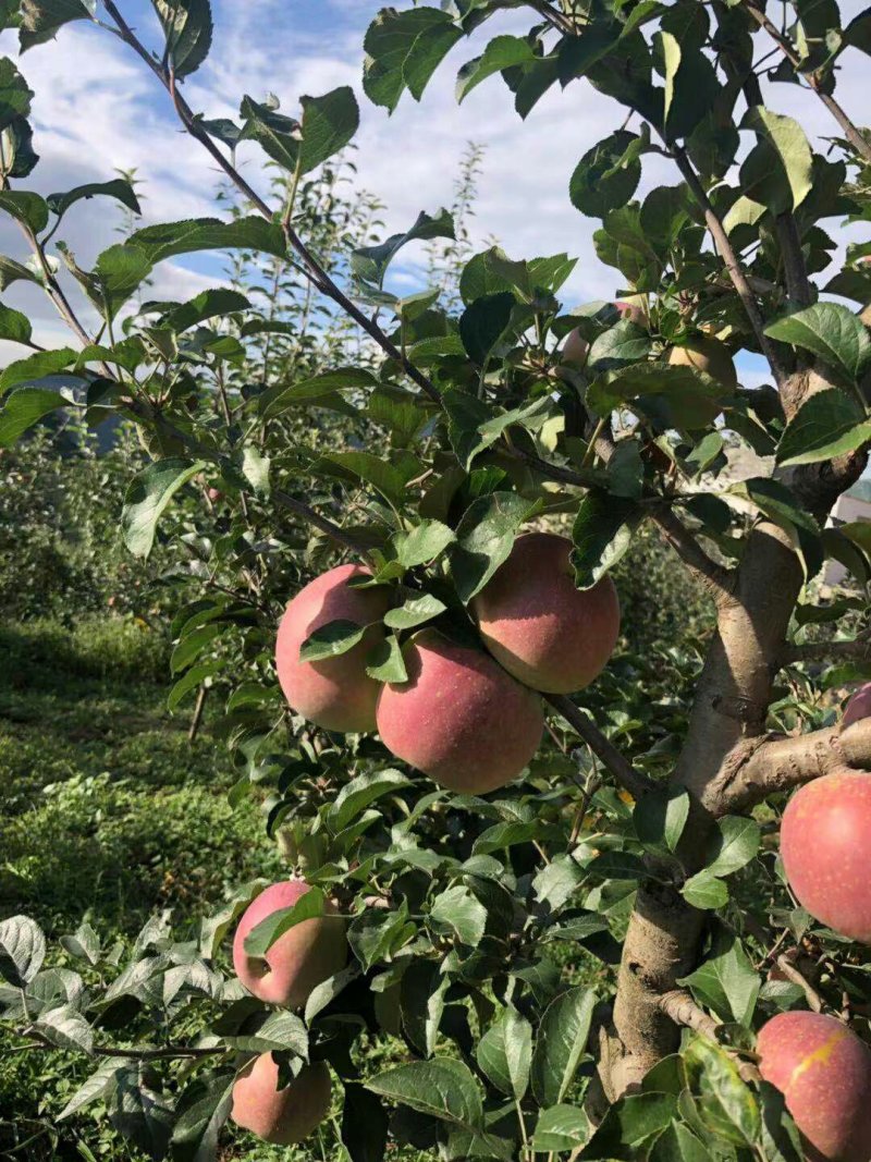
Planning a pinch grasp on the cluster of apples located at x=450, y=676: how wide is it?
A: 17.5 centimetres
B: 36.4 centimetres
A
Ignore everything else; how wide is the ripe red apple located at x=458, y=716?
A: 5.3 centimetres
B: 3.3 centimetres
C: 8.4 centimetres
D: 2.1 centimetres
C
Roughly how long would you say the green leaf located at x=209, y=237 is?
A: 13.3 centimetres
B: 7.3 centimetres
B
